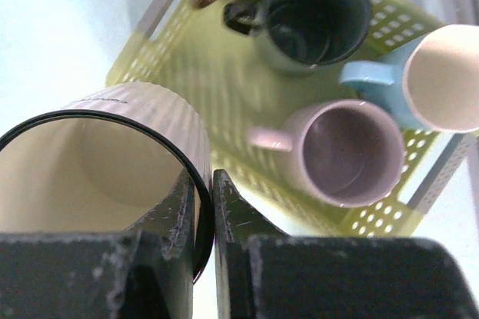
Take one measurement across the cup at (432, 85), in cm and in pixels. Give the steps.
Actual size ≈ 7.6 cm
Endpoints: (414, 39), (450, 132)
Size in the image = √((450 − 414)² + (132 − 39)²) = 100 px
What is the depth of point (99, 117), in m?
0.107
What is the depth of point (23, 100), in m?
0.377
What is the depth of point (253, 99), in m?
0.363
